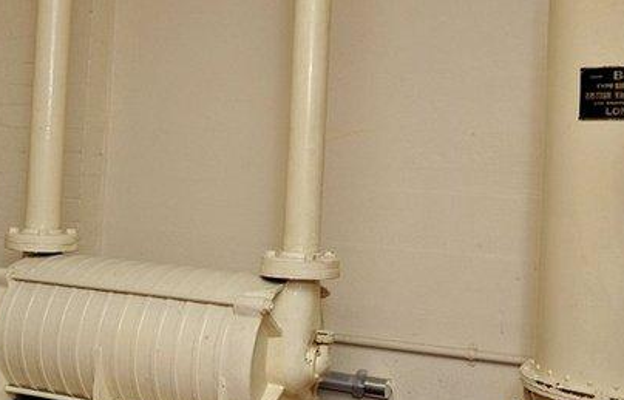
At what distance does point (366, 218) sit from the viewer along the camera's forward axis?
8.57 feet

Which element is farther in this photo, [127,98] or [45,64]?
[127,98]

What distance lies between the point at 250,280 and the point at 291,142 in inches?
15.0

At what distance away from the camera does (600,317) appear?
184 cm

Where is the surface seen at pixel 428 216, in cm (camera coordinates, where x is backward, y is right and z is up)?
(-253, 37, -5)

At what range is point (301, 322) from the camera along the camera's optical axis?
6.66 ft

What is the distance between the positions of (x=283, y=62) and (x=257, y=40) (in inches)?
5.2

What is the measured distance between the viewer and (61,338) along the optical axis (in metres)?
2.11

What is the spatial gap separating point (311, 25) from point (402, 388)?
1187 millimetres

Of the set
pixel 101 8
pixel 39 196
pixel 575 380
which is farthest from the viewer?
pixel 101 8

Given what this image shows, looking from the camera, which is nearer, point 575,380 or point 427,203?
point 575,380

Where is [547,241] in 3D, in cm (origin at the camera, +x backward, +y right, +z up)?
(-198, 58, -10)

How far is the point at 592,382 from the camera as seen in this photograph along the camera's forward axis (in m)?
1.84

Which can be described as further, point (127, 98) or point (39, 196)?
point (127, 98)

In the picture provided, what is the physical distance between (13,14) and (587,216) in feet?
7.11

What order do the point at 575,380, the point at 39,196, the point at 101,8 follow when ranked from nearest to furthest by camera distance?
the point at 575,380 → the point at 39,196 → the point at 101,8

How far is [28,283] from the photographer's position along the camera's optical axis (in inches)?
88.5

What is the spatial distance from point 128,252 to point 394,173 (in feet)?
3.47

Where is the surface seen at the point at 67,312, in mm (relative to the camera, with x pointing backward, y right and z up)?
(-2139, -654, -301)

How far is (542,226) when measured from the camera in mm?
2016

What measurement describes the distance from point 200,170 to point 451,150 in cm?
91

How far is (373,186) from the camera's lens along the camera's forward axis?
2.61 m

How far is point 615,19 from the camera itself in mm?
1830
